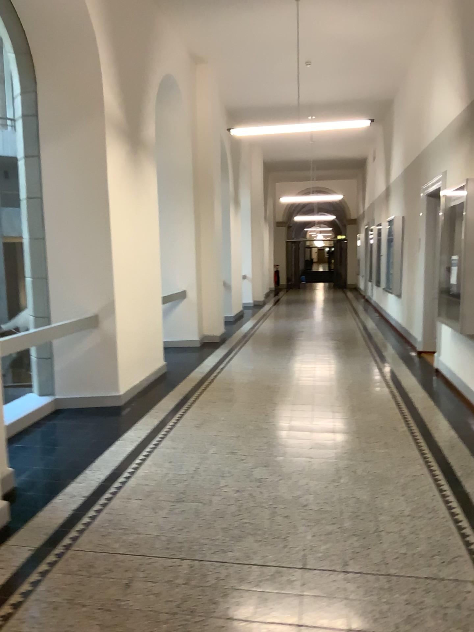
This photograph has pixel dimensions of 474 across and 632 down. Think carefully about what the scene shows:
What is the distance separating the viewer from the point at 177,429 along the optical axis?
15.0ft

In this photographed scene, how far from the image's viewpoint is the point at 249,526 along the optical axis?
2.95 m

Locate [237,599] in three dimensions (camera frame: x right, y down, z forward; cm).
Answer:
(0, 127, 234)

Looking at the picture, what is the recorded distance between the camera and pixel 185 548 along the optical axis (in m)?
2.74

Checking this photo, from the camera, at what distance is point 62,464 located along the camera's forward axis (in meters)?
3.87

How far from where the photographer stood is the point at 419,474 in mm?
3605

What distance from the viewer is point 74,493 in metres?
3.41

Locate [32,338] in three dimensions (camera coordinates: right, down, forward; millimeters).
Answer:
(-1642, 192, 4207)

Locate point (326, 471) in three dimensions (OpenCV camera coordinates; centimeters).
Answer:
(61, 110, 368)

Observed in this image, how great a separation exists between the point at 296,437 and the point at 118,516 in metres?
1.74

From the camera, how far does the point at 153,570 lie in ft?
8.39

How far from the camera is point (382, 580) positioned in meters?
2.45

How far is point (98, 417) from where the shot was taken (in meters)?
4.94

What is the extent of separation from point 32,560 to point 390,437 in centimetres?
284

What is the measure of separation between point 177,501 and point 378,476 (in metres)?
1.36
